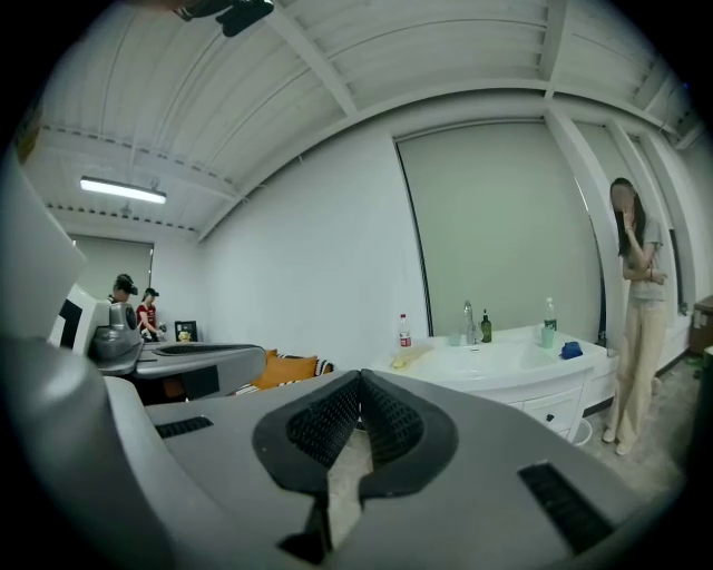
Let me know the depth of the red-capped bottle at pixel [402, 331].
a) 0.52 m
b) 0.26 m
c) 1.03 m
d) 0.13 m
Answer: c
What distance separates the pale yellow bar at pixel [404, 360] from the camera?
a) 0.89 m
b) 0.42 m
Answer: a
Point [357, 341] — depth?
a) 0.83 m
b) 2.04 m
c) 3.19 m
d) 1.30 m
Answer: d
Which object, point [294, 301] or point [337, 405], has more distance to the camera?
a) point [337, 405]
b) point [294, 301]
Answer: b
Depth of point [367, 311] from the viewer?
a) 0.67 m
b) 0.36 m
c) 1.28 m
d) 0.19 m
Answer: c
How far do you reckon the pale yellow bar at pixel [404, 360] is from point [244, 254]?
a) 2.36 m
b) 3.60 m
Answer: a
